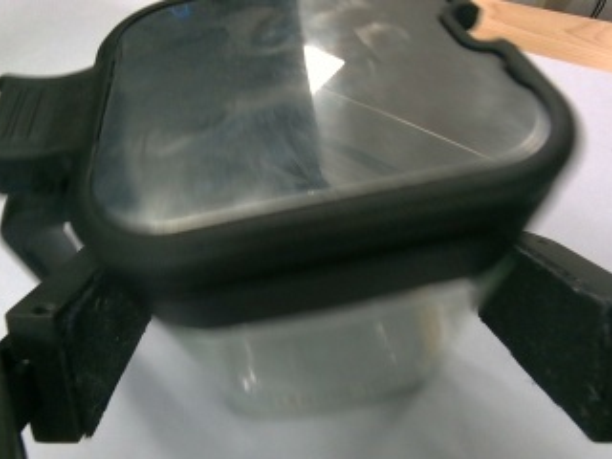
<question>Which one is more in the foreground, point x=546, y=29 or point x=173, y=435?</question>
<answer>Point x=173, y=435.</answer>
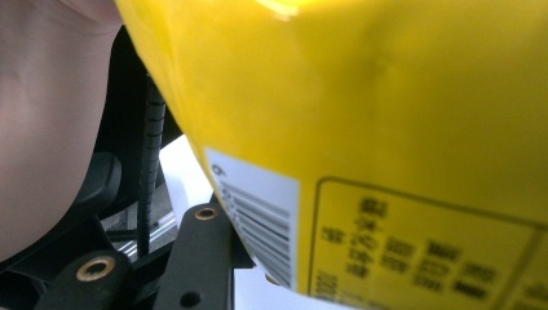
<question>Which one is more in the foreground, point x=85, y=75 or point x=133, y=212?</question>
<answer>Point x=85, y=75.</answer>
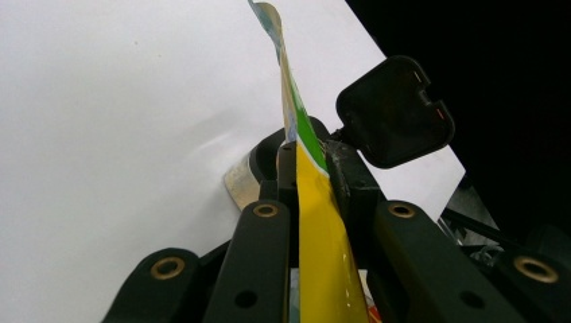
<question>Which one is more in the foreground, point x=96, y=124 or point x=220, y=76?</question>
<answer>Point x=96, y=124.</answer>
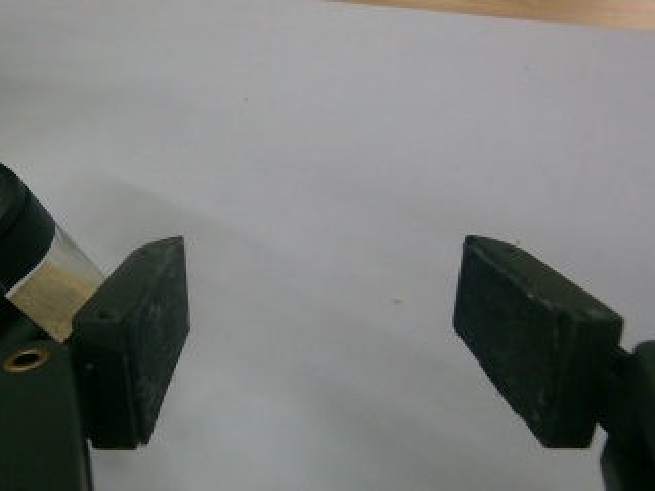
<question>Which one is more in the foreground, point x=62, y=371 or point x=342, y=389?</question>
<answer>Point x=62, y=371.</answer>
